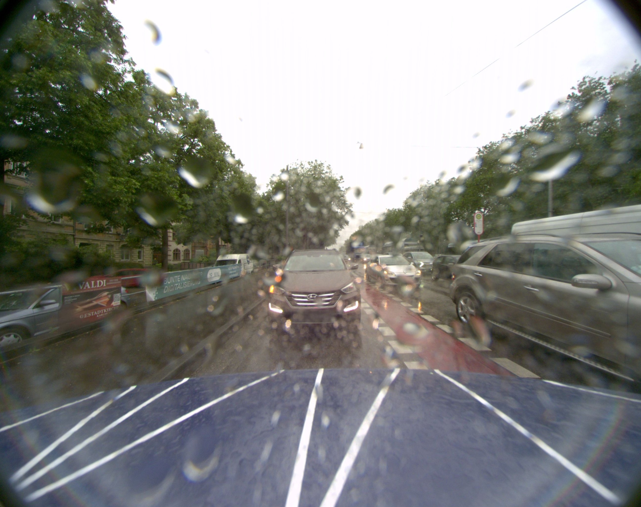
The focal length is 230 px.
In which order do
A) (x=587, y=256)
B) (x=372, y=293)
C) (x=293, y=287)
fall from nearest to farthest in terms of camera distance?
(x=587, y=256) → (x=293, y=287) → (x=372, y=293)

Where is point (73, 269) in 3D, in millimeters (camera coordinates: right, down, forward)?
(-19316, 1017, 17543)

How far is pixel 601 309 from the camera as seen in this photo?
92.2 inches

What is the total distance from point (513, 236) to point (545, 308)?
5.57 metres

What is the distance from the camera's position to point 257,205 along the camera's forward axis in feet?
119

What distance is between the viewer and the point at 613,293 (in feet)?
7.45

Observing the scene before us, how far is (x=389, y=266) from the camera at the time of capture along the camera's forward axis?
11.6 meters

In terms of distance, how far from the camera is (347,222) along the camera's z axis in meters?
48.7

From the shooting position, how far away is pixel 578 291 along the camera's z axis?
254 cm

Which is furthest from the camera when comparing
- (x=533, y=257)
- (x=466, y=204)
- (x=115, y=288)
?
(x=466, y=204)

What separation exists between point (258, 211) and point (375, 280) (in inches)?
992

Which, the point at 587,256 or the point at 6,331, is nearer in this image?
the point at 587,256

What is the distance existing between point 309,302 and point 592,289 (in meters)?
3.49

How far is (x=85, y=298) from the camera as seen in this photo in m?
4.32

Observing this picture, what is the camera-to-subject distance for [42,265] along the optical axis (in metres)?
15.5

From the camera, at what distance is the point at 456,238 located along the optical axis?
57.1 meters

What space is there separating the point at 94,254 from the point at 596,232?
28538 millimetres

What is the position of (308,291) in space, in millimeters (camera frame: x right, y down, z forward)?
(-257, 646, 4171)

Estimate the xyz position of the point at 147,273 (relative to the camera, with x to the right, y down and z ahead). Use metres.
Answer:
(-13.10, 1.34, 16.87)

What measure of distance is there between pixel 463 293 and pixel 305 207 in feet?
100

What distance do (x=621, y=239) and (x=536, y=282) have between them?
3497 millimetres

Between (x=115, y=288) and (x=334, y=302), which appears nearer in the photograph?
(x=334, y=302)
